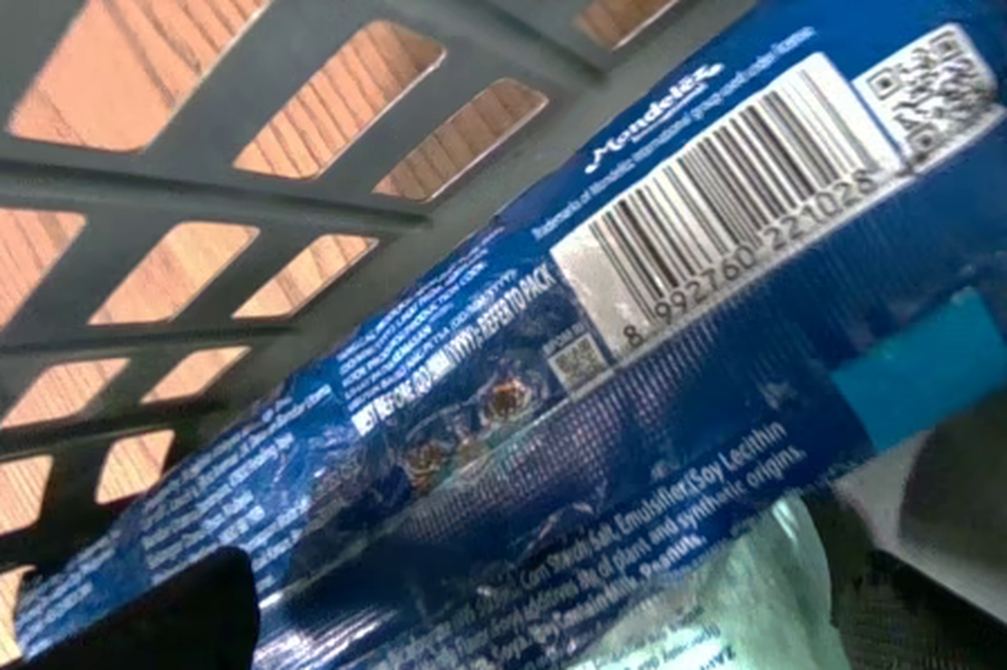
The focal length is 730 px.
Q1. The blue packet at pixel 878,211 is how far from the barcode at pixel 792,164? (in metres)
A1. My estimate is 0.010 m.

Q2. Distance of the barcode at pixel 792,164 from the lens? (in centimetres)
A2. That's 7.7 cm.

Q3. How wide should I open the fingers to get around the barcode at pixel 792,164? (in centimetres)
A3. I'd estimate 1.6 cm.

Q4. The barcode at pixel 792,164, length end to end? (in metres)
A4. About 0.036 m.

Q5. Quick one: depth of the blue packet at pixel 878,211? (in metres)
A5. Its depth is about 0.075 m.

